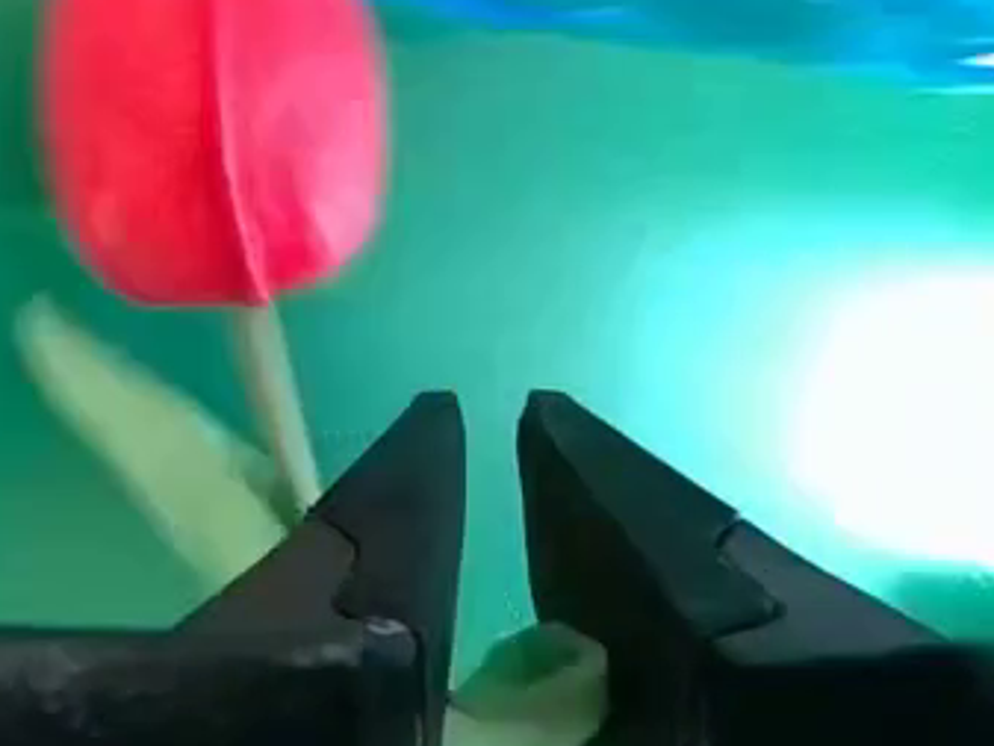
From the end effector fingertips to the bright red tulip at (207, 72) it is 1.9 in.
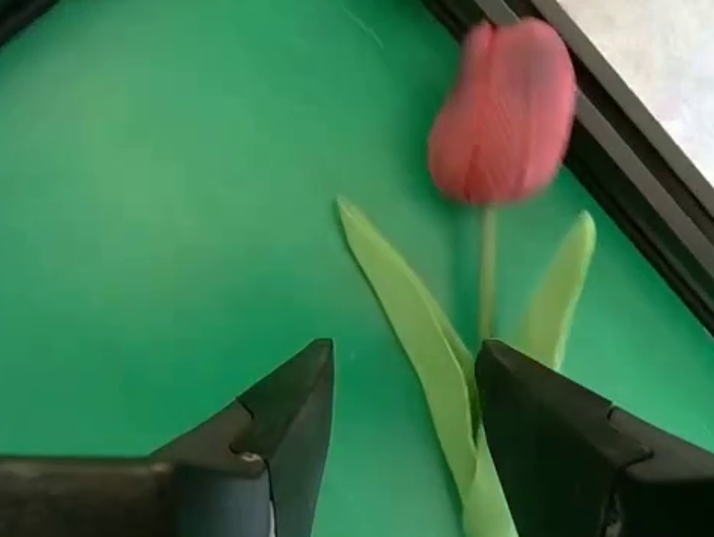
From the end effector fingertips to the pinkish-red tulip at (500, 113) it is 2.6 in.
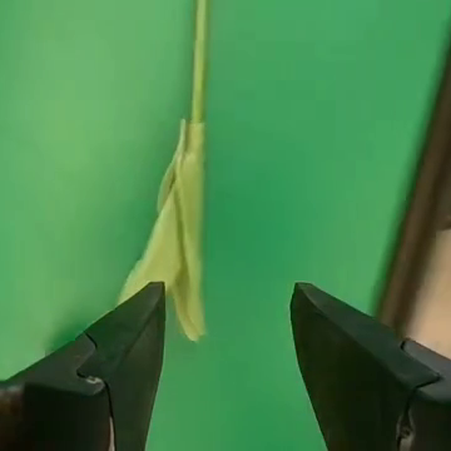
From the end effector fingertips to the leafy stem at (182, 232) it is 2.8 in.
